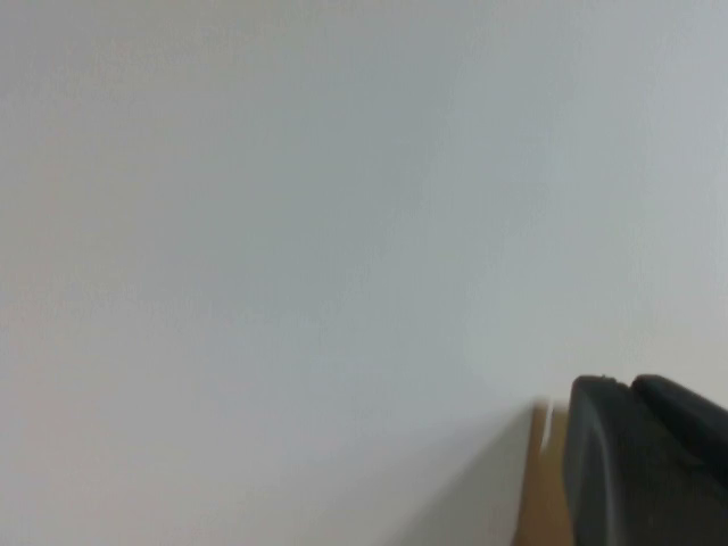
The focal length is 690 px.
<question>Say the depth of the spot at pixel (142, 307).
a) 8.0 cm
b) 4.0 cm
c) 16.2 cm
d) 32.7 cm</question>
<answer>d)</answer>
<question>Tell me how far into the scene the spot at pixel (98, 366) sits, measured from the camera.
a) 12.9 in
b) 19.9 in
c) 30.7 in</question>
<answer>a)</answer>
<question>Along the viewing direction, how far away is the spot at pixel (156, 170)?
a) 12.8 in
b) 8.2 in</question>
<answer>a)</answer>
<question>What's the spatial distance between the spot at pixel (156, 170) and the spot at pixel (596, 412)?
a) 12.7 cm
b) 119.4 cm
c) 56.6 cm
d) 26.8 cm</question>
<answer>d)</answer>
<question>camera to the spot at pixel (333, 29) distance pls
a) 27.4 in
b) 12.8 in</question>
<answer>b)</answer>
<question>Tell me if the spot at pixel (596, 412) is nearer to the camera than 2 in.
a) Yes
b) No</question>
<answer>b)</answer>
